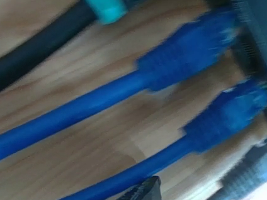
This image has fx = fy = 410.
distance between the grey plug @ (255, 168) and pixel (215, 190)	25 mm
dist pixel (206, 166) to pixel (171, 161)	25 mm
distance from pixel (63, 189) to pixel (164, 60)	56 mm
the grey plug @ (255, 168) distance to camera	150 mm
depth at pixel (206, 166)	163 mm
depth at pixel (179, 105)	150 mm
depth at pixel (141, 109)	145 mm
